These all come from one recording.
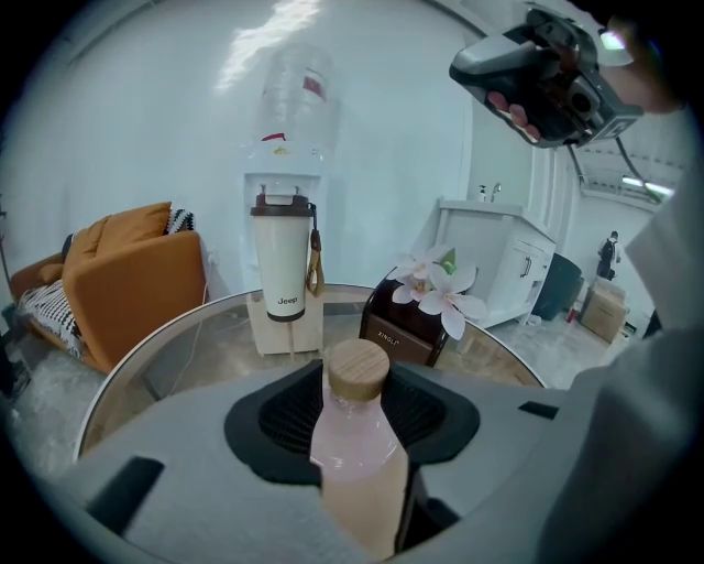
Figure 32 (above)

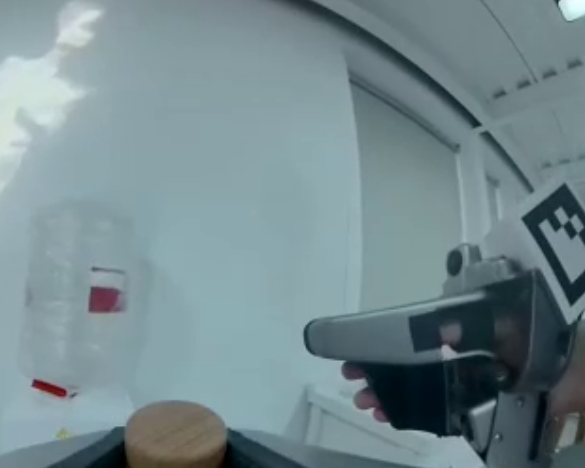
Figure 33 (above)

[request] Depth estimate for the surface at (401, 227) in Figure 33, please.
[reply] 1803 millimeters
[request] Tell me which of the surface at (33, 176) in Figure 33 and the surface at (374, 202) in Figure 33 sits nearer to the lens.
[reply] the surface at (33, 176) in Figure 33
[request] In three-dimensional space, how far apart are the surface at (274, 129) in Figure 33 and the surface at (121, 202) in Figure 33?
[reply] 694 millimeters
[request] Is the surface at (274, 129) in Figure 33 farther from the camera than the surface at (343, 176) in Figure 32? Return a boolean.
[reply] true
